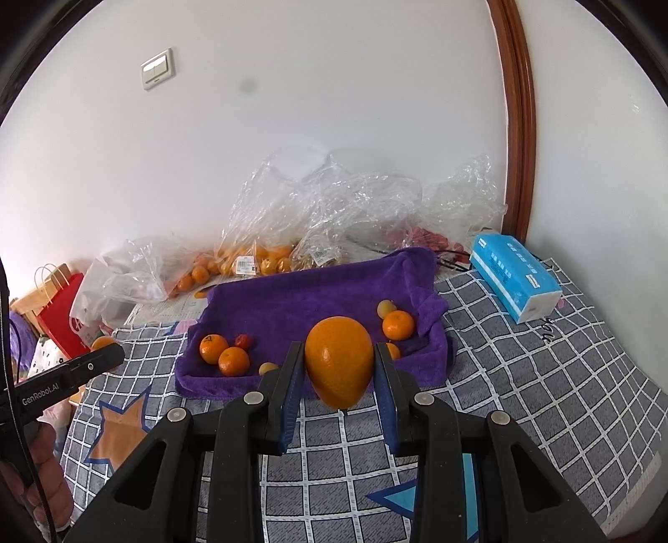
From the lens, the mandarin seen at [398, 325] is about 12.2 in away.
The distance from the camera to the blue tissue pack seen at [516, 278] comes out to 11.6 in.
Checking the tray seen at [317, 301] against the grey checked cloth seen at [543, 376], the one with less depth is the grey checked cloth.
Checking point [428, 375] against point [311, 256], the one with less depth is point [428, 375].
